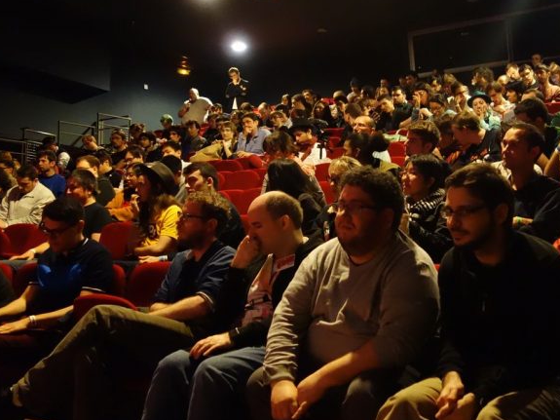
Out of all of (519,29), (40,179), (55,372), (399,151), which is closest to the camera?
(55,372)

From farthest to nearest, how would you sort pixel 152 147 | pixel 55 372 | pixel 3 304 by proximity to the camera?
pixel 152 147
pixel 3 304
pixel 55 372

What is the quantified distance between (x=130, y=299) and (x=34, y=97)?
9.96 meters

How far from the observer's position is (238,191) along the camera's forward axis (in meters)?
4.96

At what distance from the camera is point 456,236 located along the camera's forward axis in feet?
5.43

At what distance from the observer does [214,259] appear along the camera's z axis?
8.58 feet

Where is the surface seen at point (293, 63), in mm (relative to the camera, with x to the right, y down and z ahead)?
(300, -3055, 13497)

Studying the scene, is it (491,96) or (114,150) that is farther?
(114,150)

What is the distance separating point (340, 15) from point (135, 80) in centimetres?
485

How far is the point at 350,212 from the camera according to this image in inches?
72.1

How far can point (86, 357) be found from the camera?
7.67 ft

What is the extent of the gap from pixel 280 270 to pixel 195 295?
0.44m

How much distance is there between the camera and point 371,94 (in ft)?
31.3

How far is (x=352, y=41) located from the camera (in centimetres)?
1212

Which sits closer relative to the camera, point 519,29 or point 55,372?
point 55,372

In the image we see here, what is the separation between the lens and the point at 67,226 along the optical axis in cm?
306

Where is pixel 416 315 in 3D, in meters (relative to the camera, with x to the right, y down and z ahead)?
(0.37, 0.28, 1.71)

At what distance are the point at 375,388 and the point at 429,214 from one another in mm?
1197

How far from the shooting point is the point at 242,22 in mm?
11389

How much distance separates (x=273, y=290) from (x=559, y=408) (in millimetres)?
1047

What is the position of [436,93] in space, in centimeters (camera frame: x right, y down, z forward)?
(196, -147, 789)

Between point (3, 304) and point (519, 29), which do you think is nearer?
point (3, 304)

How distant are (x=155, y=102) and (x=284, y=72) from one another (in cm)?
282
